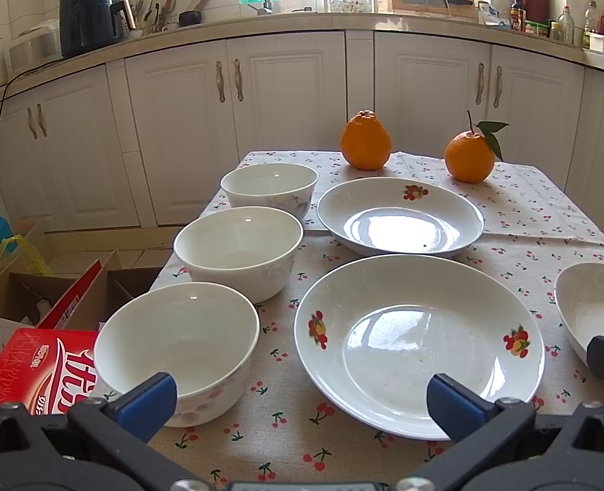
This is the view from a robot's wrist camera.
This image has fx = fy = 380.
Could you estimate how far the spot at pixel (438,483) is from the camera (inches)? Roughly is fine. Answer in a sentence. Seen from the camera, the spot at pixel (438,483) lies at a depth of 2 in.
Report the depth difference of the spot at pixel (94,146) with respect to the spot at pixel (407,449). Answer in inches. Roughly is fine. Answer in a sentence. The spot at pixel (94,146) sits deeper in the scene than the spot at pixel (407,449), by 44 in.
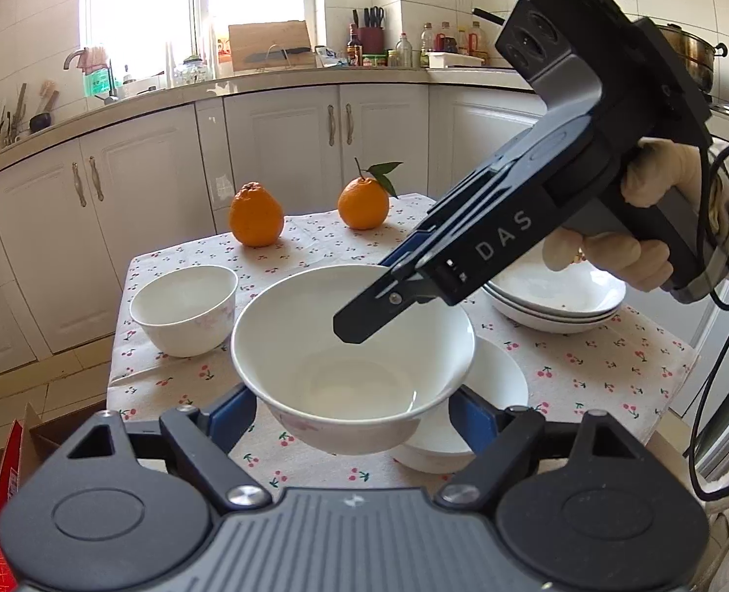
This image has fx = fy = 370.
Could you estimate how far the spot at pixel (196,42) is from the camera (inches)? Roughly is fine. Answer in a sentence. Seen from the camera, the spot at pixel (196,42) lies at a depth of 46 in.
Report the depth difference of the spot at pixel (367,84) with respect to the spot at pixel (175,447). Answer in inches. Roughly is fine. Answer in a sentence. The spot at pixel (367,84) sits deeper in the scene than the spot at pixel (175,447), by 41 in.
